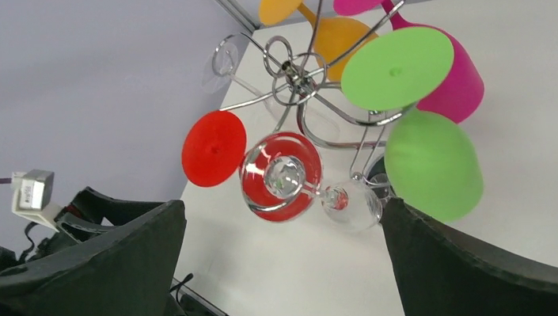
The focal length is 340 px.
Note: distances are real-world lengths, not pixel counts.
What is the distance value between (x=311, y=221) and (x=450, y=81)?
37.9 cm

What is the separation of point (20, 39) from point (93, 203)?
39.9 centimetres

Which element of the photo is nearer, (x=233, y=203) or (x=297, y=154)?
(x=297, y=154)

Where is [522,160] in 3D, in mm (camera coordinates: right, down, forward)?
(339, 3, 463)

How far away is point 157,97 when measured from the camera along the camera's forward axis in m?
0.862

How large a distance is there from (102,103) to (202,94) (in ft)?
0.866

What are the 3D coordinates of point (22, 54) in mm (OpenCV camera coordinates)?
(-488, -197, 660)

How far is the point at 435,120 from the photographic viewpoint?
0.274 m

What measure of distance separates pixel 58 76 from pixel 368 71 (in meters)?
0.699

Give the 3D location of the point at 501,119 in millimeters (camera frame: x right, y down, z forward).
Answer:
(334, -57, 501)

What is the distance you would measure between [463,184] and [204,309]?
59.5 centimetres

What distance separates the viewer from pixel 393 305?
489 millimetres

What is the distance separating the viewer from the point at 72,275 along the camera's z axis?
7.2 centimetres

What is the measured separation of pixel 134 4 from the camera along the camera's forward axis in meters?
0.795

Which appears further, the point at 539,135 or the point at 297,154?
the point at 539,135

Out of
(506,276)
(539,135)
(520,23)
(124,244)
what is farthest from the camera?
(520,23)

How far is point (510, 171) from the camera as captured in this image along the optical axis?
0.467 meters

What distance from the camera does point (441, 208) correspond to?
0.984 ft

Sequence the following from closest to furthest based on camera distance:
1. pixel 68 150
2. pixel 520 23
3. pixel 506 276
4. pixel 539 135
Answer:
1. pixel 506 276
2. pixel 539 135
3. pixel 520 23
4. pixel 68 150

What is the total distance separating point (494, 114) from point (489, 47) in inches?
5.10

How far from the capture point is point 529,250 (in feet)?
1.372

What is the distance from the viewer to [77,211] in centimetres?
45.8

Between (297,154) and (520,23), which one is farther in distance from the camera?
(520,23)
